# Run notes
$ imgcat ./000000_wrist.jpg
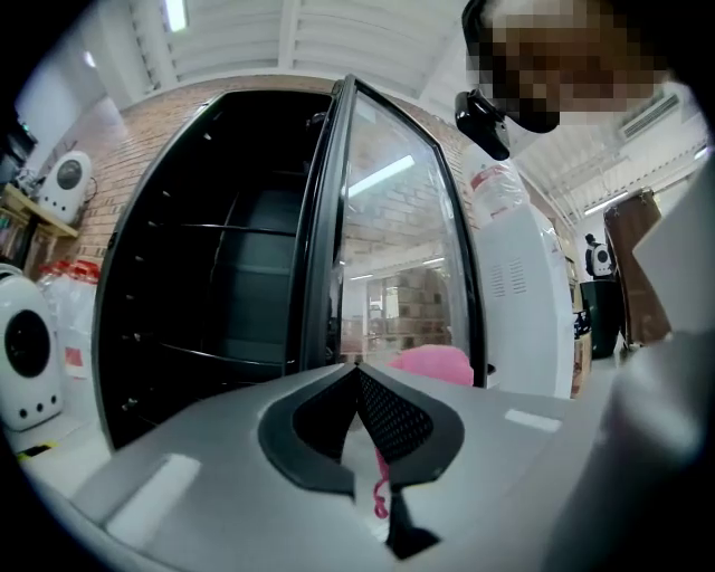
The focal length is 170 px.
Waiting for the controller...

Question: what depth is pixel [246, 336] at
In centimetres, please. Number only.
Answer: 41.2

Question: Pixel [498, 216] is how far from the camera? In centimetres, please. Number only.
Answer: 53.7

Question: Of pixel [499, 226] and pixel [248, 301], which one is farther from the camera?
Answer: pixel [499, 226]

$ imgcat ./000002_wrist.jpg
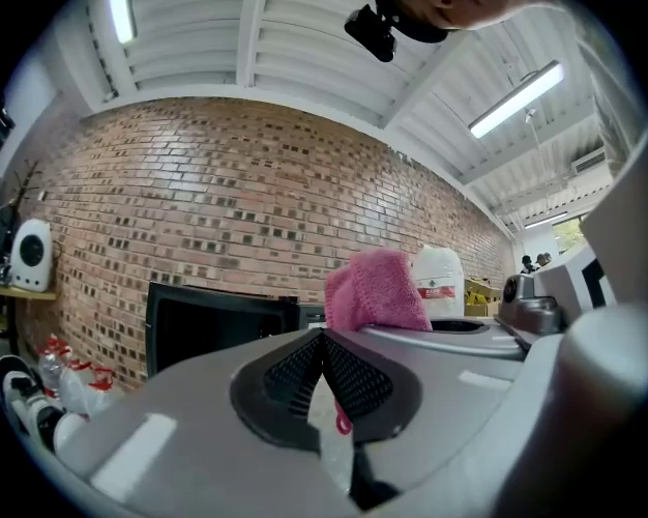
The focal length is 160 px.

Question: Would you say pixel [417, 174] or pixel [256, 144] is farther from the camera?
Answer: pixel [417, 174]

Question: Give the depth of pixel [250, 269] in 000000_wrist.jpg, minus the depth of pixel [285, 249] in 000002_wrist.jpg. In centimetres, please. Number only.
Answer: -29.3

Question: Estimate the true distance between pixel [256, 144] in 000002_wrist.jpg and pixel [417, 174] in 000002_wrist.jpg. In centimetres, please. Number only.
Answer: 147.8

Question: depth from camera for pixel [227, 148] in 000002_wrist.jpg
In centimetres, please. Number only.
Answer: 72.7

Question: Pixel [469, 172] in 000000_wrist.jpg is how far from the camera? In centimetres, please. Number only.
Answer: 65.3

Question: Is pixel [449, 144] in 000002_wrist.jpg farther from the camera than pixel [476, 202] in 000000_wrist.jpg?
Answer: Yes.

